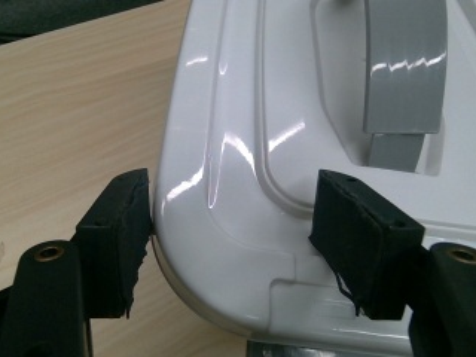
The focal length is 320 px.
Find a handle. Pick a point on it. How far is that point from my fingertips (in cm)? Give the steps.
Where the fingertips would meet: at (234, 197), depth ≈ 11.2 cm
Handle: at (403, 73), depth ≈ 12.8 cm
Forward = object depth − fingertip depth = 12.8 − 11.2 = 1.6 cm
Right of the fingertips ≈ 7.0 cm
Down from the fingertips ≈ -4.9 cm
Straight-line distance = √(forward² + right² + down²) = √(1.6² + 7.0² + (-4.9)²) = 8.7 cm
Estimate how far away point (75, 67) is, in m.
0.32
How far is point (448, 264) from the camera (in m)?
0.06
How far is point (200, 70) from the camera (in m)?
0.15
